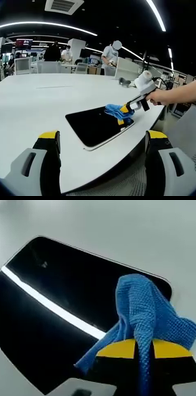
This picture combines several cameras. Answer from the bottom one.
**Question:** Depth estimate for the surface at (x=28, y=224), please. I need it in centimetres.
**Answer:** Maybe 28.8 centimetres.

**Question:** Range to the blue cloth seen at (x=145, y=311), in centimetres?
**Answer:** Depth: 11.4 centimetres.

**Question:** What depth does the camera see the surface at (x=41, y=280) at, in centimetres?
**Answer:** It's about 19.2 centimetres away.

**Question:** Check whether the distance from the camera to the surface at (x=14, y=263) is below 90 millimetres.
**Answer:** no

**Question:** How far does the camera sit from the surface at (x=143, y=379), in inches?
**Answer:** The depth is 3.4 inches.

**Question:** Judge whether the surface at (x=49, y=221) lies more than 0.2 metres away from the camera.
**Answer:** yes

